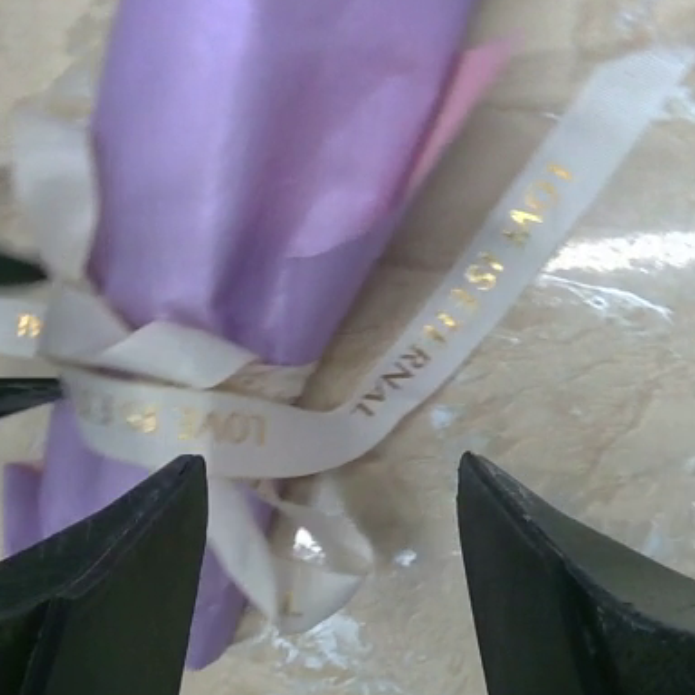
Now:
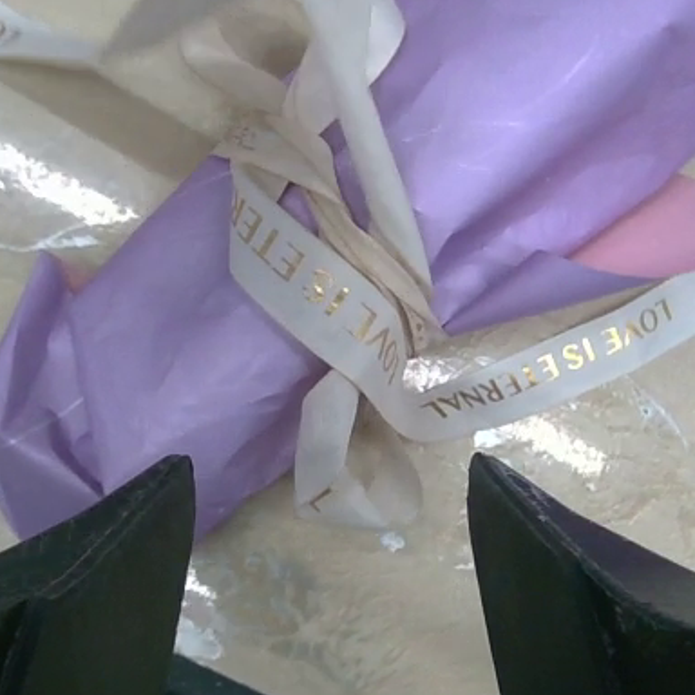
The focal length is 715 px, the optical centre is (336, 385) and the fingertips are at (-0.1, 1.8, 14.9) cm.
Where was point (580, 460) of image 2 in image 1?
[551, 390]
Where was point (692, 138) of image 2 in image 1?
[429, 24]
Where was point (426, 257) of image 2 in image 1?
[205, 331]
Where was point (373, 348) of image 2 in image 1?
[206, 437]
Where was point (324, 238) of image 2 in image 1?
[111, 375]
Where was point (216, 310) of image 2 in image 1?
[97, 460]
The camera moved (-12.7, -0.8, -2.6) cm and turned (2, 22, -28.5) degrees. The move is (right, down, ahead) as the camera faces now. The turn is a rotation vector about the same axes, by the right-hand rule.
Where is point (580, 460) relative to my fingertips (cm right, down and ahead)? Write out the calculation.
Same point in image 1: (551, 390)
Lens distortion: small
Without the rotation = (551, 390) rotated by (-2, -22, 28.5) degrees = (248, 446)
Parallax in x = 248 − 580 = -332 px
Pixels from centre = 248 − 336 = -88 px
Depth = (focal length × move right − pixels from centre × move ahead) ÷ parallax = (715 × (-12.7) − (-88) × (-2.6)) ÷ (-332) = (-9080.5 − 228.8) ÷ (-332) = -9309.3 ÷ (-332) = 28.0 cm
Right of the camera = (x − centre x) × depth ÷ focal length = (580 − 336) × 28.0 ÷ 715 = 9.6 cm
Down from the camera = (y − centre y) × depth ÷ focal length = (460 − 385) × 28.0 ÷ 715 = 2.9 cm
From the fingertips = (right, down, depth) − fingertips = (9.6, 2.9, 28.0) − (-0.1, 1.8, 14.9) = (9.7, 1.1, 13.1) cm
Between the fingers? no
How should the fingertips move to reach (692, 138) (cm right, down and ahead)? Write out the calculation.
Same point in image 1: (429, 24)
Lens distortion: small
Without the rotation = (429, 24) rotated by (-2, -22, 28.5) degrees = (315, 80)
Parallax in x = 315 − 692 = -377 px
Pixels from centre = 315 − 336 = -21 px
Depth = (focal length × move right − pixels from centre × move ahead) ÷ parallax = (715 × (-12.7) − (-21) × (-2.6)) ÷ (-377) = (-9080.5 − 54.6) ÷ (-377) = -9135.1 ÷ (-377) = 24.2 cm
Right of the camera ≈ 12.2 cm
Down from the camera ≈ -8.5 cm
From the fingertips = (right, down, depth) − fingertips = (12.2, -8.5, 24.2) − (-0.1, 1.8, 14.9) = (12.3, -10.3, 9.3) cm
Between the fingers? no
